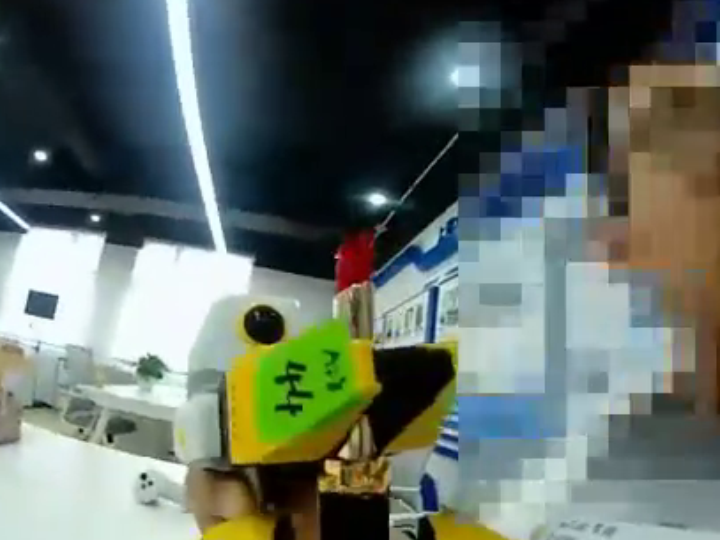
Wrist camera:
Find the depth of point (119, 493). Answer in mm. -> 473 millimetres.
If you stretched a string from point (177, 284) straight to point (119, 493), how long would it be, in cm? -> 497.1 centimetres.
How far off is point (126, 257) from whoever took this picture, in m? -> 4.841 metres.
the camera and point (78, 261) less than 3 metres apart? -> Nope.
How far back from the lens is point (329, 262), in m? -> 5.327 metres.
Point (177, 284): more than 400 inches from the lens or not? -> Nope.
